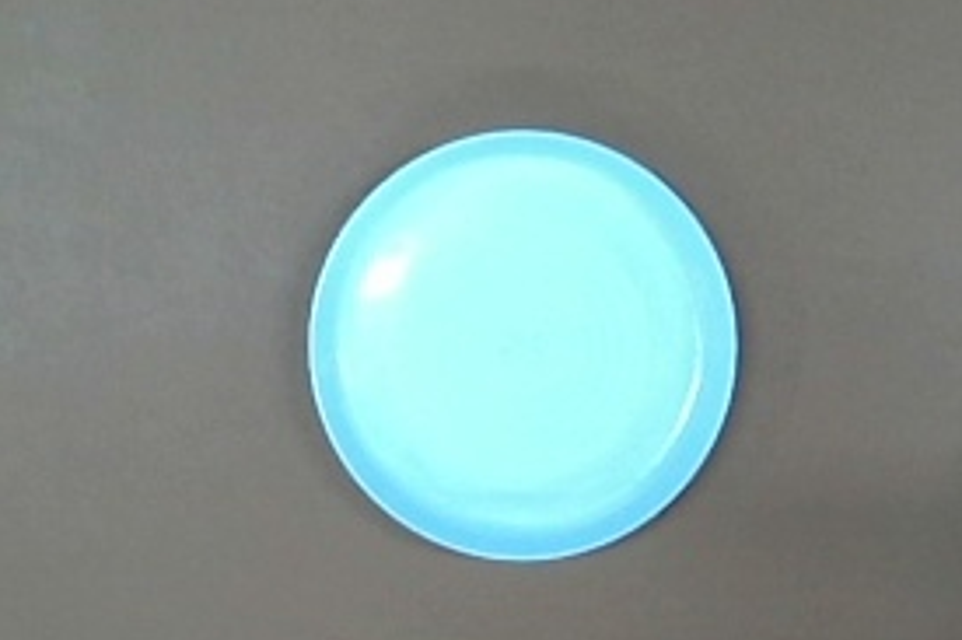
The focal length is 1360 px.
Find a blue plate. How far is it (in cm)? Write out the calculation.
Location: (522, 326)
Opposite edges: (524, 131), (524, 557)
Size in pixels = 557 − 131 = 426 px
True size ≈ 18.5 cm
Distance = focal length × true size ÷ size in pixels = 1360 × 18.5 ÷ 426 = 59.1 cm
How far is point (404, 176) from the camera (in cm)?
58.0
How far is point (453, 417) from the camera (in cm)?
60.4
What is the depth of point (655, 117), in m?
0.60
